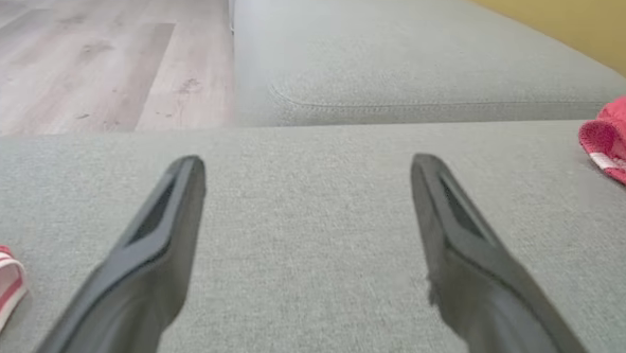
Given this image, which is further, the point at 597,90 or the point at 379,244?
the point at 597,90

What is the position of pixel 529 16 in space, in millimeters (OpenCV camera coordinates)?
(452, -335, 1059)

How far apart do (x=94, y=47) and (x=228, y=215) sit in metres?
1.84

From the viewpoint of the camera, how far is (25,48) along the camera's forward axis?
1.86m

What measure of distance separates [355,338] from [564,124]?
0.37 metres

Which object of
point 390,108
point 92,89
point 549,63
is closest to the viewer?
point 390,108

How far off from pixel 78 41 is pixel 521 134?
1.91 meters

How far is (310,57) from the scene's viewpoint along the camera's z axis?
723 mm

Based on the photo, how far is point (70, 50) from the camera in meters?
1.86

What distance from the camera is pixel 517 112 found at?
0.67 m

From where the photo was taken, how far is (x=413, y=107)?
0.64 metres

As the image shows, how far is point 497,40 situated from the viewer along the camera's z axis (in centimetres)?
83.6

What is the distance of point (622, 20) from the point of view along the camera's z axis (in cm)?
81.4

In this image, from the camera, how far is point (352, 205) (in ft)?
1.14

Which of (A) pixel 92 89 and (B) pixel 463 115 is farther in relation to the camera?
(A) pixel 92 89

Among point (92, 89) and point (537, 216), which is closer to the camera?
point (537, 216)

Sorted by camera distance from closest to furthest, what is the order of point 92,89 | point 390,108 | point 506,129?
1. point 506,129
2. point 390,108
3. point 92,89

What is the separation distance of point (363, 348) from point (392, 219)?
106 mm

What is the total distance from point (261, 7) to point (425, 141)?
71.8cm

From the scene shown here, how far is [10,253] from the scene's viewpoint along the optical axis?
0.26 metres

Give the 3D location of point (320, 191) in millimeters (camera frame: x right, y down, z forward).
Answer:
(5, 10, 362)

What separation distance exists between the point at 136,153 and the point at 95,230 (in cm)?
10.9

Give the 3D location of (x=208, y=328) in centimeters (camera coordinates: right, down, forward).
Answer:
(-5.0, 7.2, 25.1)
